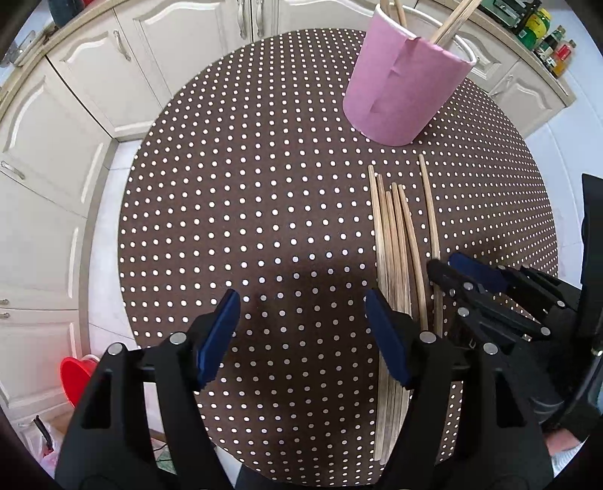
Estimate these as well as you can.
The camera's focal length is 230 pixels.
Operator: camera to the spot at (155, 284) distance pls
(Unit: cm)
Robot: About 14.3 centimeters
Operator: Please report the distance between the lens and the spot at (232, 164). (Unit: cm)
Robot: About 17.0 centimeters
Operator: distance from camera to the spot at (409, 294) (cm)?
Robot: About 15.6 centimeters
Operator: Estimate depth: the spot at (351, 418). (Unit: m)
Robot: About 0.131 meters
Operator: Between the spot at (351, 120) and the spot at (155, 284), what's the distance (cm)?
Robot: About 20.9 centimeters
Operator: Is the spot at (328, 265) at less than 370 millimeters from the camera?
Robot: Yes
